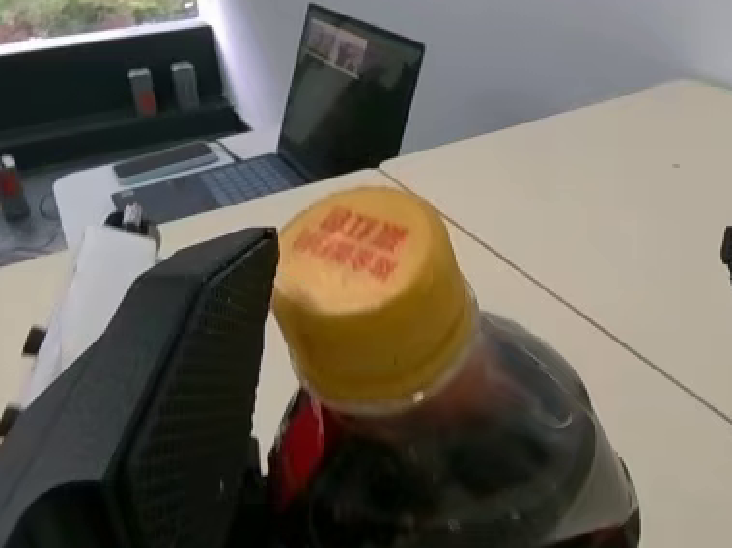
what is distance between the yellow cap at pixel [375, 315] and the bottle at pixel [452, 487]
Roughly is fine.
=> The distance is about 0.03 m.
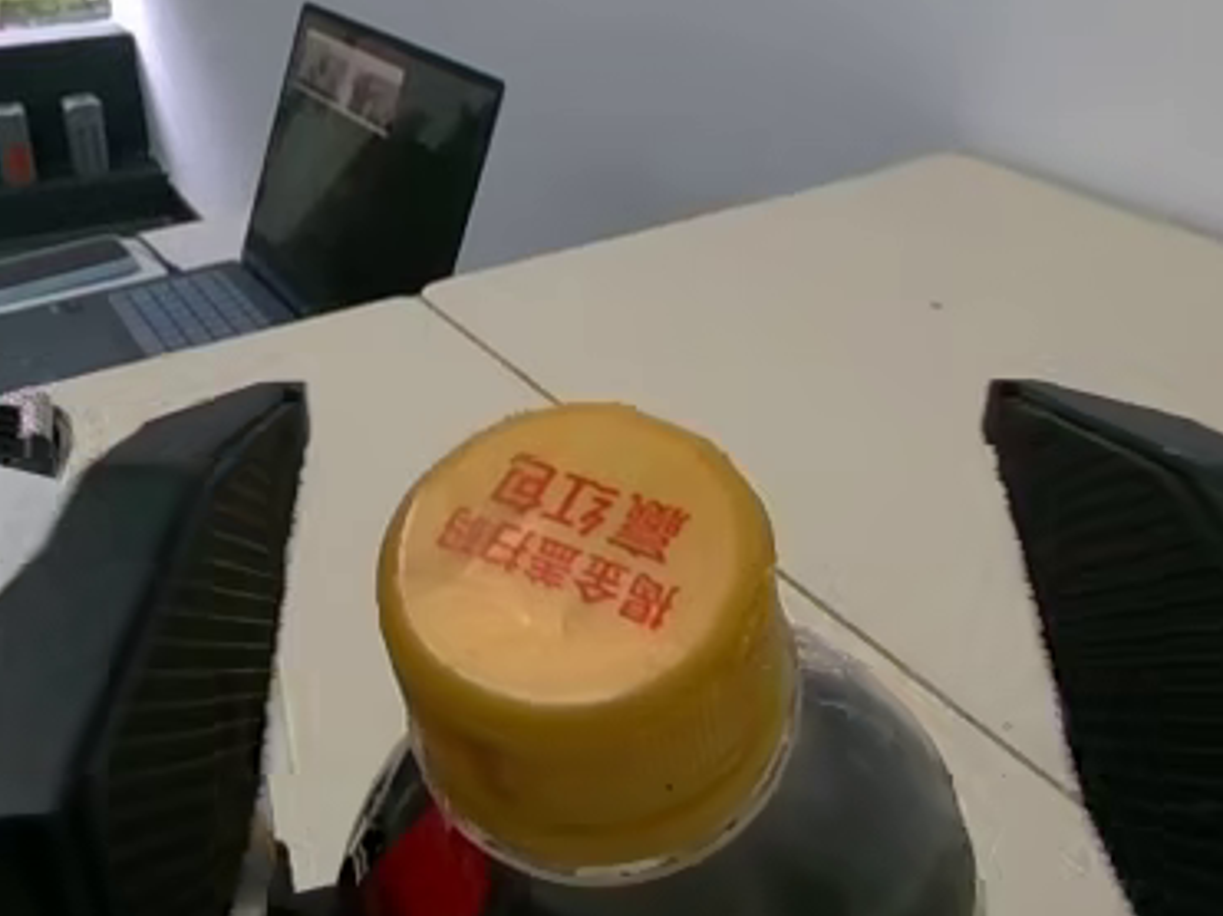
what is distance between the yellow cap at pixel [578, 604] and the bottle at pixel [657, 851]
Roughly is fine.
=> The distance is about 0.02 m.
